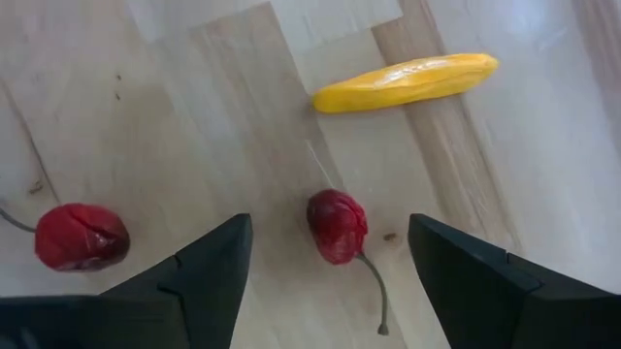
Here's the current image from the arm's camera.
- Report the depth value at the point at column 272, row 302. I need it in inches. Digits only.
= 4.4
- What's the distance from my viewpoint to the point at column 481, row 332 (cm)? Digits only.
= 7.1
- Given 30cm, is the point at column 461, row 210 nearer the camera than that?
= yes
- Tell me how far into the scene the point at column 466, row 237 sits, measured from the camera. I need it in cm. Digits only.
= 8.5
